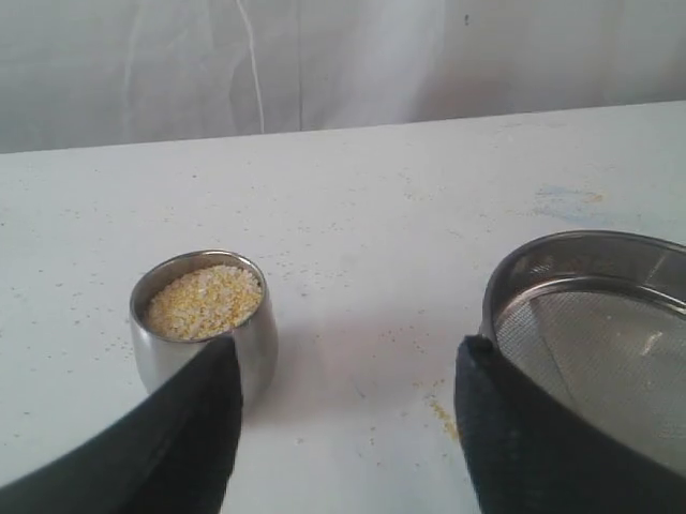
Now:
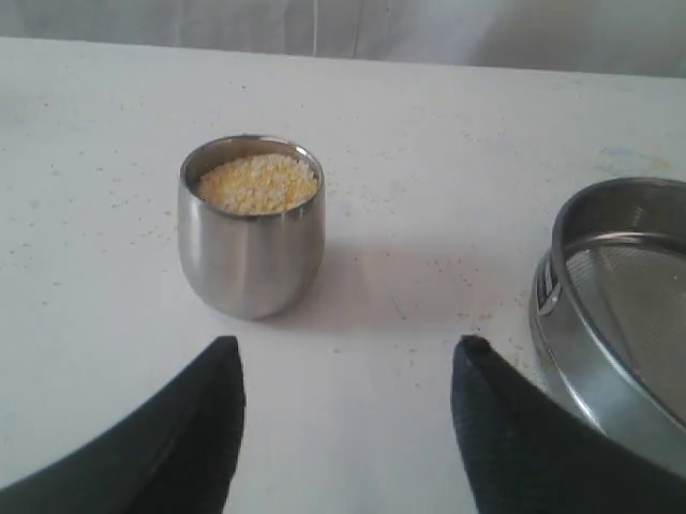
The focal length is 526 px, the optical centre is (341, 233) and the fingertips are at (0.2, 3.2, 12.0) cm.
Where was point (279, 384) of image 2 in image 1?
[249, 485]
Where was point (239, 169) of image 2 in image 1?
[187, 287]
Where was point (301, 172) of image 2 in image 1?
[245, 282]
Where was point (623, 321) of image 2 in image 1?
[564, 369]
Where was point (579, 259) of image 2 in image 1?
[519, 314]
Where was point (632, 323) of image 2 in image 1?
[573, 370]
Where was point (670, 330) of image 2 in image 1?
[608, 371]
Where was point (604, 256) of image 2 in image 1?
[543, 306]
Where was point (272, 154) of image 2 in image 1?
[218, 266]
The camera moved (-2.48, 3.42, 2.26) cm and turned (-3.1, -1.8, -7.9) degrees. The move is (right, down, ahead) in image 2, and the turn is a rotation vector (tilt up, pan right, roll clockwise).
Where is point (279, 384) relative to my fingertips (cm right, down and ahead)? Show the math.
Match in image 1: (249, 485)
Lens distortion: small
Without the rotation = (249, 485) rotated by (3.1, 1.8, 7.9) degrees = (237, 436)
Disparity in y = 436 - 384 = 52 px
Pixels from centre = 436 - 233 = 203 px
Depth = (focal length × move down - pixels from centre × move ahead) / disparity = (526 × 3.42 - 203 × 2.26) / 52 = (1798.92 - 458.78) / 52 = 1340.14 / 52 = 25.8 cm
Right of the camera = (x - centre x) × depth / focal length = (279 - 341) × 25.8 / 526 = -3.0 cm
Down from the camera = (y - centre y) × depth / focal length = (384 - 233) × 25.8 / 526 = 7.4 cm
From the fingertips = (right, down, depth) - fingertips = (-3.0, 7.4, 25.8) - (0.2, 3.2, 12.0) = (-3.2, 4.2, 13.8) cm
If I closed now, would that point be between the fingertips? no
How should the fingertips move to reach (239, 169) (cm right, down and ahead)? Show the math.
Match in image 1: (187, 287)
Lens distortion: small
Without the rotation = (187, 287) rotated by (3.1, 1.8, 7.9) degrees = (201, 238)
Disparity in y = 238 - 169 = 69 px
Pixels from centre = 238 - 233 = 5 px
Depth = (focal length × move down - pixels from centre × move ahead) / disparity = (526 × 3.42 - 5 × 2.26) / 69 = (1798.92 - 11.3) / 69 = 1787.62 / 69 = 25.9 cm
Right of the camera = (x - centre x) × depth / focal length = (239 - 341) × 25.9 / 526 = -5.0 cm
Down from the camera = (y - centre y) × depth / focal length = (169 - 233) × 25.9 / 526 = -3.2 cm
From the fingertips = (right, down, depth) - fingertips = (-5.0, -3.2, 25.9) - (0.2, 3.2, 12.0) = (-5.2, -6.4, 13.9) cm
If I closed now, would that point be between the fingertips? no
